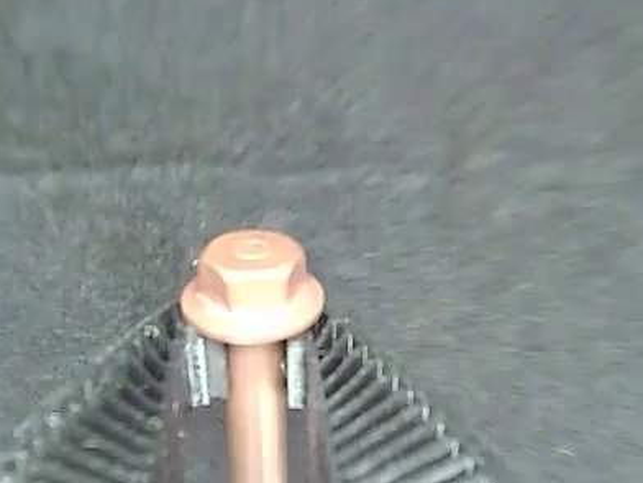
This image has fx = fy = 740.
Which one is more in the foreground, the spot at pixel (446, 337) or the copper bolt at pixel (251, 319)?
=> the copper bolt at pixel (251, 319)
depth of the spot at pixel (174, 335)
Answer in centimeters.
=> 11.9 cm
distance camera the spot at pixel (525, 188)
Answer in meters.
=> 0.139 m
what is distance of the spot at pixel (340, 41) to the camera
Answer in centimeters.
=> 12.7 cm
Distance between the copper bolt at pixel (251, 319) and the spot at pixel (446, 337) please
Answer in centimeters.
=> 4.9 cm
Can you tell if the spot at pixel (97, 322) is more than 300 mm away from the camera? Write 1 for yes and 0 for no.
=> 0
